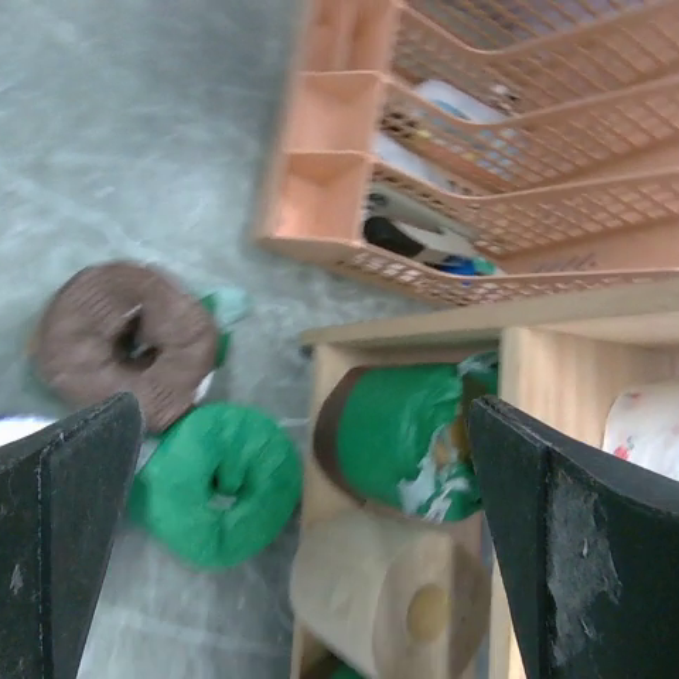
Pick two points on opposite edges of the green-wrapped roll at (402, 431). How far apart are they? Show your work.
Real size ~ 10.2 cm
Opposite edges: (392, 505), (412, 365)
Size in the image = sqrt((412 - 392)**2 + (505 - 365)**2) = 141 px
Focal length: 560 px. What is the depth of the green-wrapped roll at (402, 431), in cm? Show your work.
Distance from the camera = focal length * real size / size in the image = 560 * 10.2 / 141 = 40.5 cm
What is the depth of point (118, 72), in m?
0.47
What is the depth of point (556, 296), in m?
0.27
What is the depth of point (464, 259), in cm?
59.4
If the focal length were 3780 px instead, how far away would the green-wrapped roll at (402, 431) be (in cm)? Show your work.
Distance from the camera = focal length * real size / size in the image = 3780 * 10.2 / 141 = 273.4 cm
